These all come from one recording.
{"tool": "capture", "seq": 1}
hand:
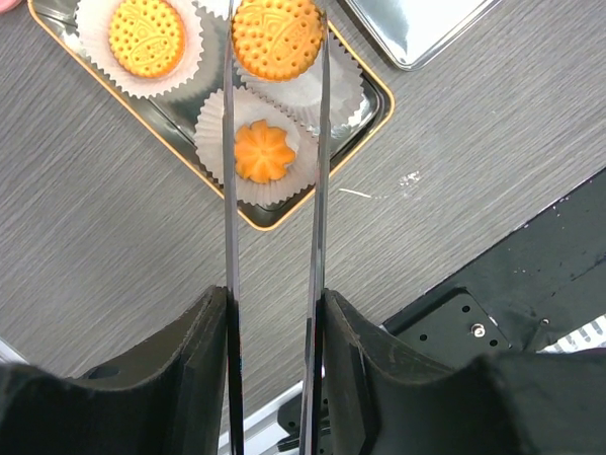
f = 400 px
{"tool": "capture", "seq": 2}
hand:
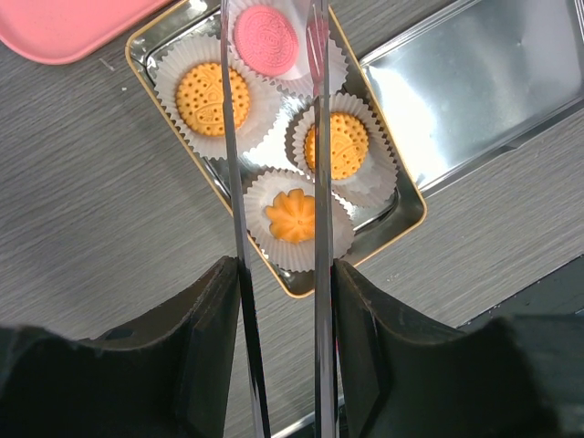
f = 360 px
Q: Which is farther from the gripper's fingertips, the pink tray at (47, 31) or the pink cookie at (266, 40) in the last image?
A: The pink tray.
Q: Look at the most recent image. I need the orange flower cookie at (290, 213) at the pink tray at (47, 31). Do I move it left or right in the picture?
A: Left.
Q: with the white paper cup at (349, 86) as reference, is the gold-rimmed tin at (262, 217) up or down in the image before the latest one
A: Down.
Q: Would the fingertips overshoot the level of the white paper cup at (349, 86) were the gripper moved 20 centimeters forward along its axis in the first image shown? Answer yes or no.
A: Yes.
